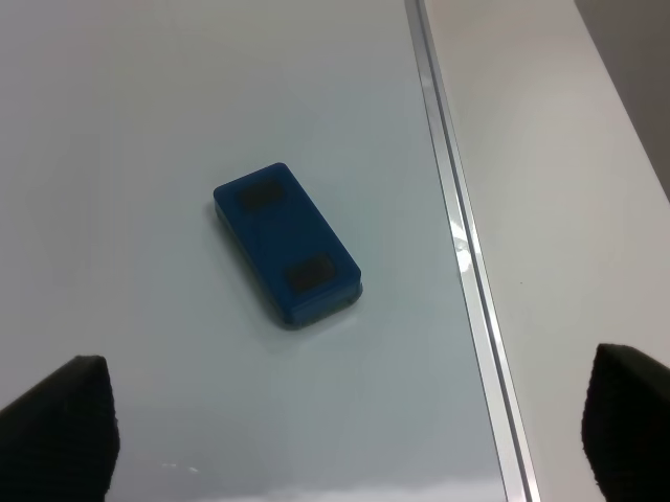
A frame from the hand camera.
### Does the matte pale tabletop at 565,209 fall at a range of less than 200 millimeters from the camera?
no

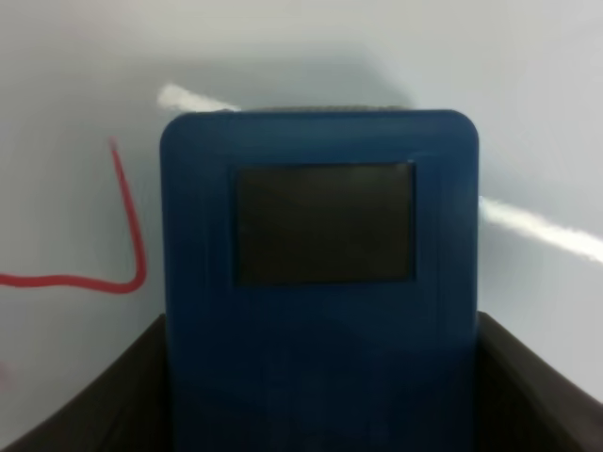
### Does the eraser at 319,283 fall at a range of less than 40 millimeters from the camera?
no

